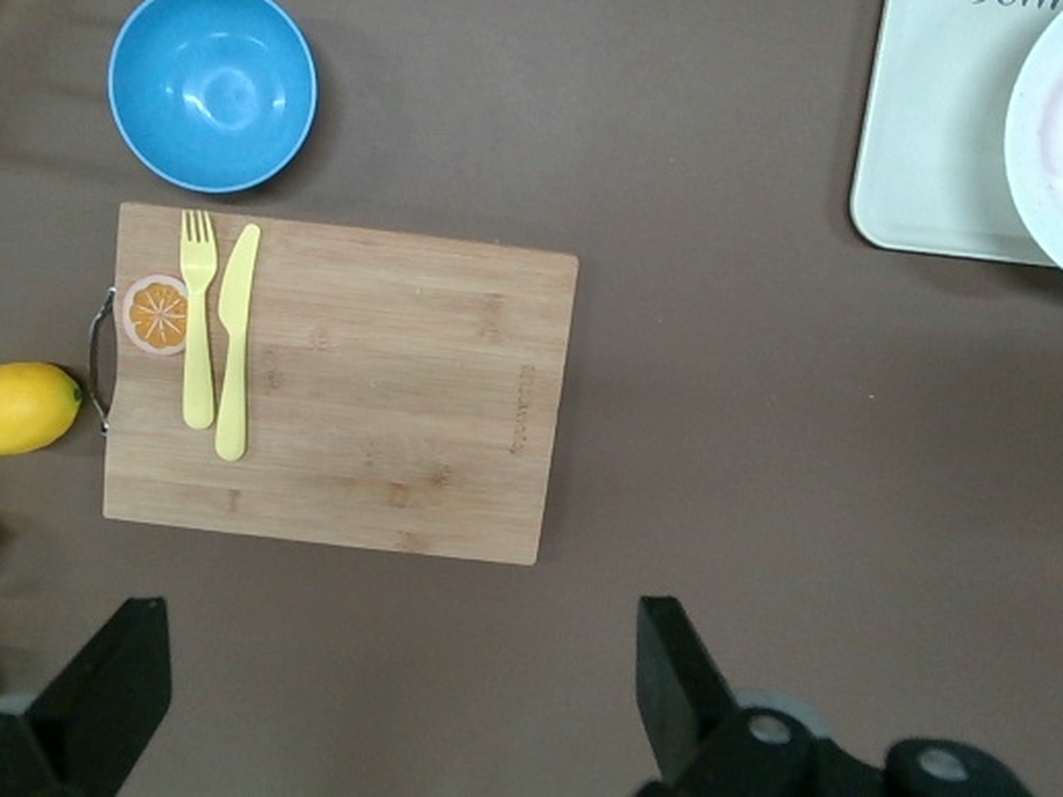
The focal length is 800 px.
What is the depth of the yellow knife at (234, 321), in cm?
58.7
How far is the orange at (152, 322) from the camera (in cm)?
57.4
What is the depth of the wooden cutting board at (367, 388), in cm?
58.3
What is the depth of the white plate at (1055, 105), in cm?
56.5
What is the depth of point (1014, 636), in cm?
62.8
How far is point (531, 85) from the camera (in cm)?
56.5
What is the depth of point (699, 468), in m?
0.607
